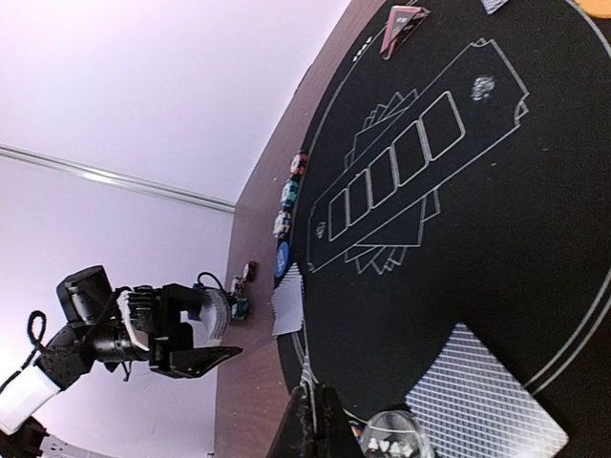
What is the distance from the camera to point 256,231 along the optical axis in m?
0.630

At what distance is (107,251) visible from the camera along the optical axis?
30.31 inches

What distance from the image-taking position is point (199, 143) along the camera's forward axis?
2.582ft

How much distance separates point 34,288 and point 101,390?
318mm

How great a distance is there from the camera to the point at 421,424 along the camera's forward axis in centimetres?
15.1

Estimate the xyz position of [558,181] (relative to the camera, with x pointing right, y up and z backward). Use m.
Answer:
(0.114, 0.020, -0.117)

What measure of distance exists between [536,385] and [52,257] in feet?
3.222

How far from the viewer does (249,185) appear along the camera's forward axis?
32.19 inches

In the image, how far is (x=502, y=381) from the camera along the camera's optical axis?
0.119 metres

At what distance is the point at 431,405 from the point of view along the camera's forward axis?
15.2 cm

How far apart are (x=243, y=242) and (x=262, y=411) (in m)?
0.396

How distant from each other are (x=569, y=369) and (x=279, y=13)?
623mm

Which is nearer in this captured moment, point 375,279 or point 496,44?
point 496,44

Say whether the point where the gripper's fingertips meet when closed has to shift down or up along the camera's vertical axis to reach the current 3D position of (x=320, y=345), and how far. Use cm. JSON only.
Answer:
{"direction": "down", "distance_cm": 5.6}

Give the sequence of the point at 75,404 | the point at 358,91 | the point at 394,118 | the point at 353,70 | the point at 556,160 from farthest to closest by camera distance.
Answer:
the point at 75,404, the point at 353,70, the point at 358,91, the point at 394,118, the point at 556,160

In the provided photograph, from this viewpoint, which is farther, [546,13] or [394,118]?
[394,118]

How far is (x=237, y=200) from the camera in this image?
940 mm

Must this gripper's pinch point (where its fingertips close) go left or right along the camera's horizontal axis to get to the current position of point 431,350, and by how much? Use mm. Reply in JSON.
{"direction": "right", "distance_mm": 68}

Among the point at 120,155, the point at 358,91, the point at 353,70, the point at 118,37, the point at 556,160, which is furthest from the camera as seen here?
the point at 120,155

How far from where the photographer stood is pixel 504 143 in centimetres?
15.2

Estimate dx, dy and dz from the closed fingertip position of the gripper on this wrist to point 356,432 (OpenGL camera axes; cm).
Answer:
(3.2, -9.4, -10.7)

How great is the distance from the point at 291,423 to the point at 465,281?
12.7 cm

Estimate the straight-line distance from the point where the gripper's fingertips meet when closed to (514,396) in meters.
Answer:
0.094

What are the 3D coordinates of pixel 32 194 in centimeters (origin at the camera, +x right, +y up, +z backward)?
(-82.8, 9.6, -71.8)

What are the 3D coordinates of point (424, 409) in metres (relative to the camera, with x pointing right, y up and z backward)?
(0.064, -0.103, -0.155)

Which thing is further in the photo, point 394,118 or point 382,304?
point 394,118

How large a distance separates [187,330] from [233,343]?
257mm
